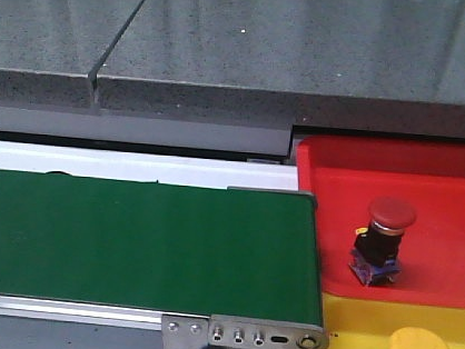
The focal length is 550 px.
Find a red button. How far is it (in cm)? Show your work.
Pixel: (393, 212)
Opposite edges: (369, 213), (415, 213)
Size in the image = 415 − 369 = 46 px
Actual size ≈ 3.5 cm
Depth = focal length × actual size ÷ size in the image = 550 × 3.5 ÷ 46 = 41.8 cm
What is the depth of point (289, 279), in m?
0.40
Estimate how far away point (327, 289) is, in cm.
44.6
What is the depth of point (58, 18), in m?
0.73
